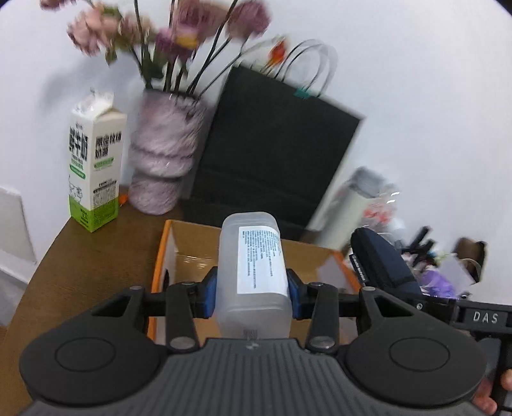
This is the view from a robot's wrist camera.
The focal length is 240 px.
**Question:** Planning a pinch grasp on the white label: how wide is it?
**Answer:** 1.0 in

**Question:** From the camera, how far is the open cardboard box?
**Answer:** 15.5 in

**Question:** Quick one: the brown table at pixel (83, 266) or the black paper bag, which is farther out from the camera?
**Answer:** The black paper bag

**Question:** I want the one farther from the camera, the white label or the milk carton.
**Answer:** The milk carton

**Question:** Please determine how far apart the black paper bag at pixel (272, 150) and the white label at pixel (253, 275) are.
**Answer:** 13.2 in

